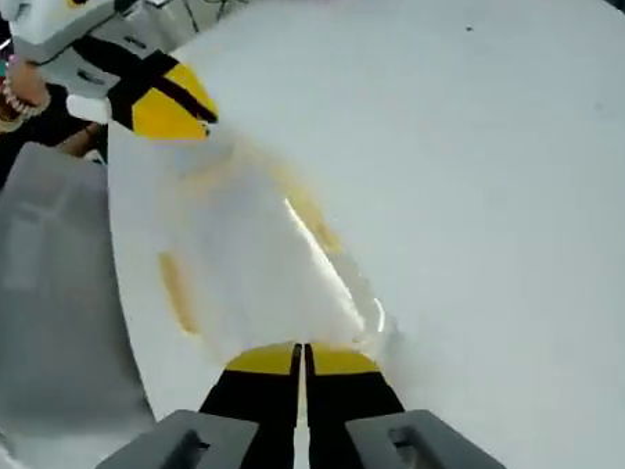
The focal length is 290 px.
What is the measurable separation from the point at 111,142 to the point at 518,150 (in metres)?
0.642

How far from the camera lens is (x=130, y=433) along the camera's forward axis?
0.630 ft

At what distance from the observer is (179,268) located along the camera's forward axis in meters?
0.283

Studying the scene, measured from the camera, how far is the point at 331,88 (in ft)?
1.054

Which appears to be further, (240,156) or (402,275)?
(240,156)

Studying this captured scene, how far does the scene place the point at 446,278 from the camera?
209 mm

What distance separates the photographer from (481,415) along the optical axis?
0.525 ft

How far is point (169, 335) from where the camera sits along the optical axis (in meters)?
0.256

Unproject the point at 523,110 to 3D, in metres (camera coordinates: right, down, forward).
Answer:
(0.232, -0.129, 0.238)

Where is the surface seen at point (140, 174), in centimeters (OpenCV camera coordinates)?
(-25.0, -8.5, 36.9)

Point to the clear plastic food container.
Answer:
(244, 251)

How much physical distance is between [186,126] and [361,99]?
21.4cm

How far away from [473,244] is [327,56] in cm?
30.9

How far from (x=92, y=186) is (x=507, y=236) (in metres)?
0.560

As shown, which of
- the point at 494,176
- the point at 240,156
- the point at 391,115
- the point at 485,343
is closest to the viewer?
the point at 485,343

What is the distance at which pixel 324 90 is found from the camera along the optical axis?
32.2 centimetres

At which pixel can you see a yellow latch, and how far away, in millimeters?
(176,293), 272 millimeters

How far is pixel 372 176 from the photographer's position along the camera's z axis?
26.0 centimetres

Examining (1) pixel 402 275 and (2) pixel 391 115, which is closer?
(1) pixel 402 275
